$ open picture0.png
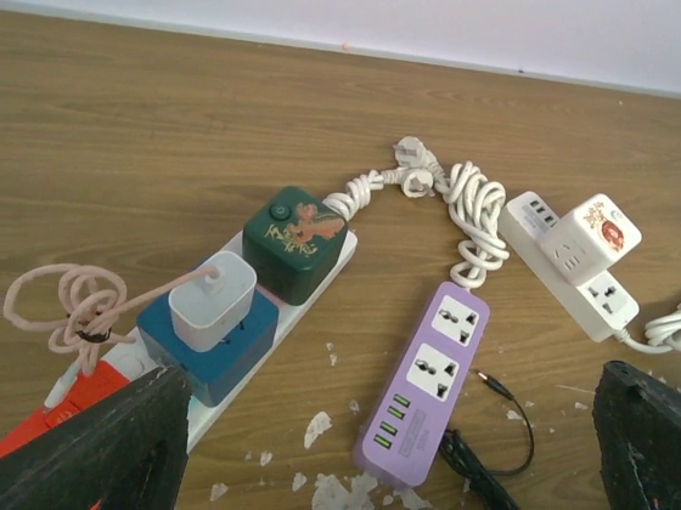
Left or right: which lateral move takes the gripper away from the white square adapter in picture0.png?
left
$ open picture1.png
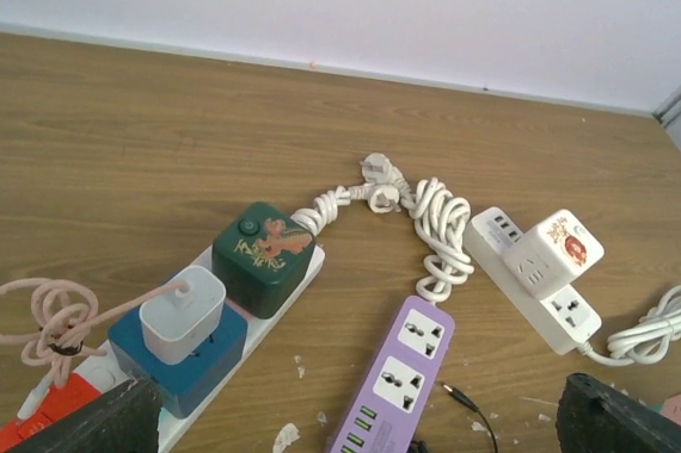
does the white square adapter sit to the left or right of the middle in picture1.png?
right
